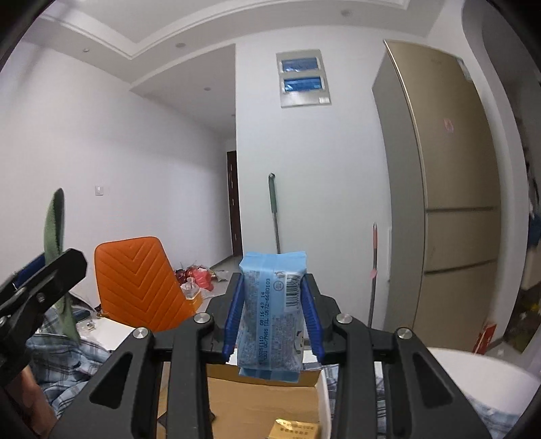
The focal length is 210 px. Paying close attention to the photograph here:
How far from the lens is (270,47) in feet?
3.80

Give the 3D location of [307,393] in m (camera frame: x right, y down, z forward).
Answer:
(0.053, 0.236, 0.218)

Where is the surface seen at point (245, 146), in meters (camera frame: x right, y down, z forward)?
(-0.156, -0.518, 1.291)

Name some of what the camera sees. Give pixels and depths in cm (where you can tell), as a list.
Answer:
- gold packet [296, 429]
- orange chair [138, 287]: 74.6 cm
- blue tissue pack [272, 310]: 11.0 cm
- tall fridge [449, 188]

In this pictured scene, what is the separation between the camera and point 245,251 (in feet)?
4.43

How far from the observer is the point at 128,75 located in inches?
52.62

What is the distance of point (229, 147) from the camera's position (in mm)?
4127

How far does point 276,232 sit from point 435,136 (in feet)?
3.36

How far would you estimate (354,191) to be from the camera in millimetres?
1159

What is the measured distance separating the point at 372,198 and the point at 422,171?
503 mm

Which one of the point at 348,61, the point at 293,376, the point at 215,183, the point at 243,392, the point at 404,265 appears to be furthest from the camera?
the point at 215,183

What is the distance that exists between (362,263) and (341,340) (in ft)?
4.12

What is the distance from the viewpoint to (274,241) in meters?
1.30

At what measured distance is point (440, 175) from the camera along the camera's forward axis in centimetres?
59.8

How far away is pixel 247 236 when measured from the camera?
1340mm

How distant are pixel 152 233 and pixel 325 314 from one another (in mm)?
2447

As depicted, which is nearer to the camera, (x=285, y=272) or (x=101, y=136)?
(x=285, y=272)

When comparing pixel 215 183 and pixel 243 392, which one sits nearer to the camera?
pixel 243 392
